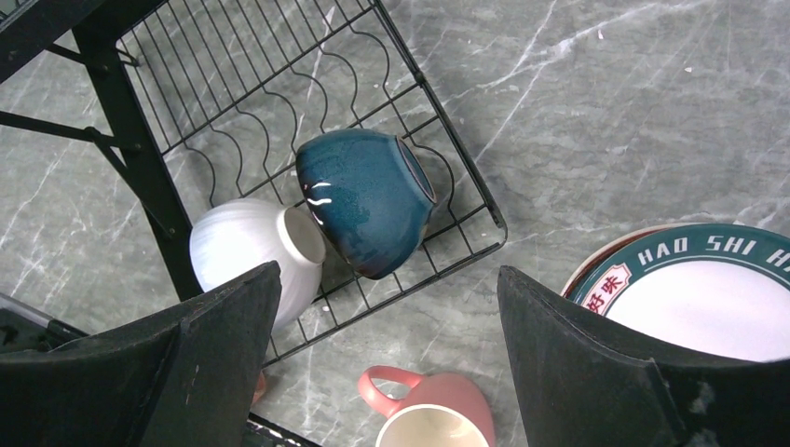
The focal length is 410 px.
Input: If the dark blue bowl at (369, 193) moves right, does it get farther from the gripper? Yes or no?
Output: No
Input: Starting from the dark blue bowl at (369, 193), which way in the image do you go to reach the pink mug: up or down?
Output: Down
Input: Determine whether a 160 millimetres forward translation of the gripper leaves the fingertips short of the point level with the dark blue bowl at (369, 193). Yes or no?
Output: No
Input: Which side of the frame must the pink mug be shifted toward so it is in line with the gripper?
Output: Left
